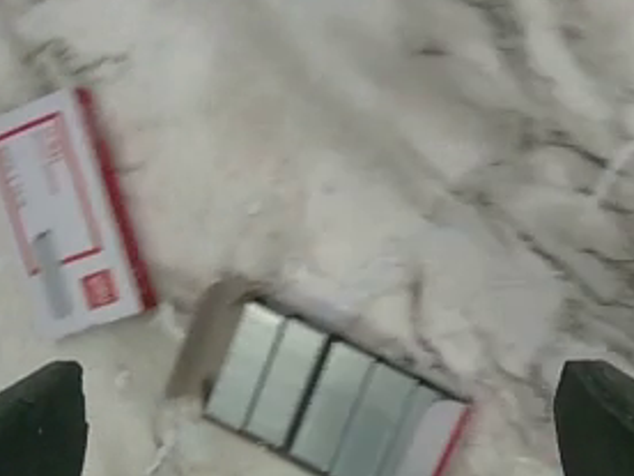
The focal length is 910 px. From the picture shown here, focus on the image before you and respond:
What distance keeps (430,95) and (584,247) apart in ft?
0.186

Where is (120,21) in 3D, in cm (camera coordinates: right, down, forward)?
(-5.7, -6.3, 26.9)

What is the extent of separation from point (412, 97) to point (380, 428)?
0.296ft

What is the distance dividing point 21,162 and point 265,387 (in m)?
0.098

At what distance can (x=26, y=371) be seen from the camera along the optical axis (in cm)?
29.4

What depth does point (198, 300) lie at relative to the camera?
0.885 feet

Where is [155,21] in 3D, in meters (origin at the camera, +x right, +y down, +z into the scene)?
(-0.047, -0.062, 0.265)

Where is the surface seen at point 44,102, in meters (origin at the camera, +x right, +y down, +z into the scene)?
(-0.079, -0.039, 0.268)

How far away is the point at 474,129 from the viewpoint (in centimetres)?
23.7

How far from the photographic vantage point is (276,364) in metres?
0.257

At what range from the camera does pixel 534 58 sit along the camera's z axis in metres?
0.230

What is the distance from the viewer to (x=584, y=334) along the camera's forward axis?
0.232 metres

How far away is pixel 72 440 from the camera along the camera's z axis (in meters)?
0.142

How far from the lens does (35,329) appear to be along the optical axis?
11.44 inches

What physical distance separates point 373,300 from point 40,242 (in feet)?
0.332

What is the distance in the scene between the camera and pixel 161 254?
0.272 metres
